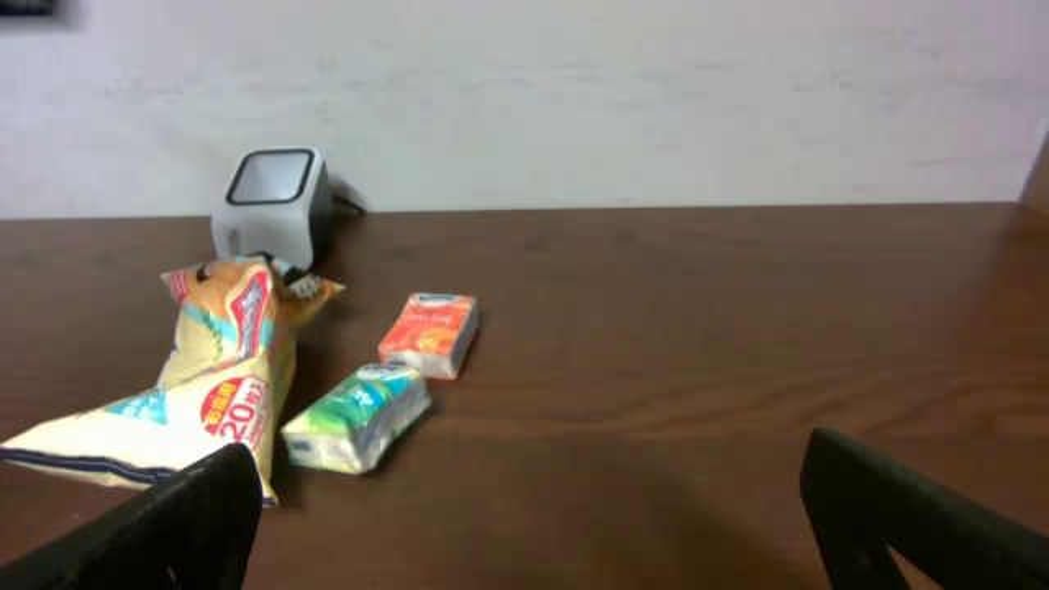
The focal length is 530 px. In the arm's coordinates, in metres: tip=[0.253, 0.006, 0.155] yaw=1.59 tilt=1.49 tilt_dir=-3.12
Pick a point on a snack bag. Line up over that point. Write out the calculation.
Snack bag: pixel (125, 443)
Where the gripper would land: below the image
Offset right in the image ≈ -0.198 m
Offset up in the image ≈ 0.122 m
Image right, in the arm's axes = (cos(yaw), sin(yaw)) = (cos(1.59), sin(1.59)) = (-0.019, 1.000)
Image up, in the arm's axes = (-sin(yaw), cos(yaw)) = (-1.000, -0.019)
Move = offset right × image right + offset up × image up = -0.198 × (-0.019, 1.000) + 0.122 × (-1.000, -0.019) = (-0.118, -0.200) m
Goal = tip + move = (0.253, 0.006) + (-0.118, -0.200) = (0.135, -0.194) m
Length of the move = √((-0.118)² + (-0.200)²) = 0.232 m
Already lined up (within 0.02 m)? 0.232 ≥ 0.02, so no
